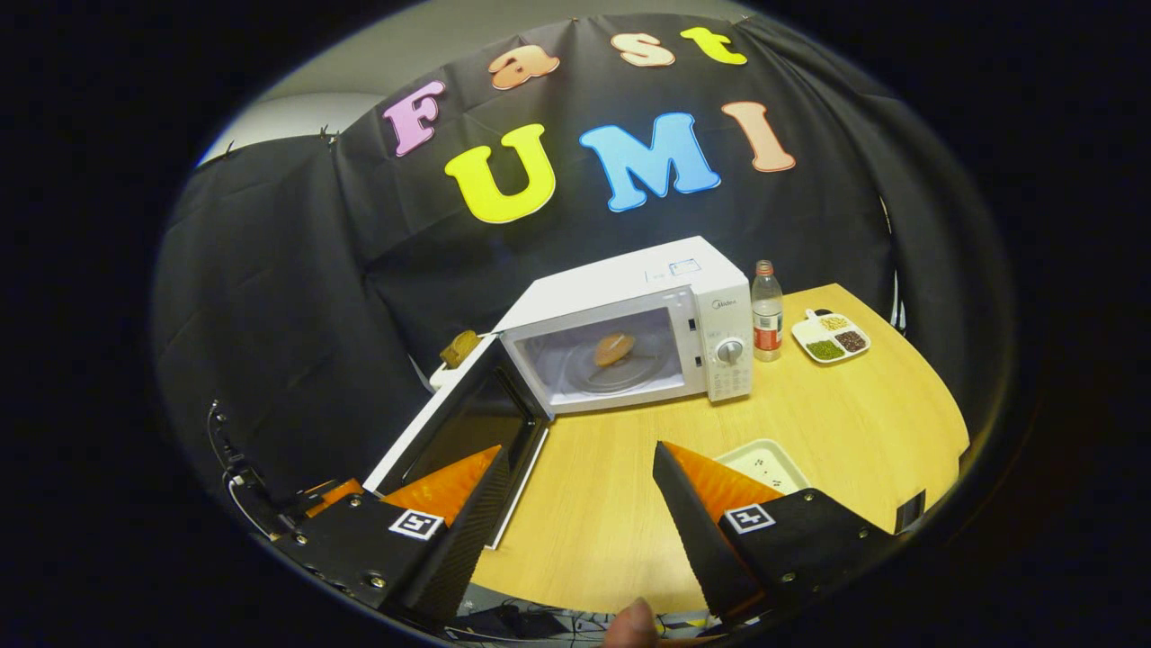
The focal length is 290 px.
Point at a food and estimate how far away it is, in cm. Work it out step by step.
Location: (613, 347)
Edge pixels: (594, 360), (630, 336)
Size in the image = sqrt((630 - 594)**2 + (360 - 336)**2) = 43 px
Real size ~ 10.0 cm
Depth = focal length * real size / size in the image = 290 * 10.0 / 43 = 67.4 cm
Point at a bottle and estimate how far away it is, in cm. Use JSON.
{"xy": [765, 286], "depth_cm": 42.7}
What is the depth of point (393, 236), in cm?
76.9
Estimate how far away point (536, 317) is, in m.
0.473
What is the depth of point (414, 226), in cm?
76.0
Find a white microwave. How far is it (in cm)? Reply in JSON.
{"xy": [661, 298], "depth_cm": 39.6}
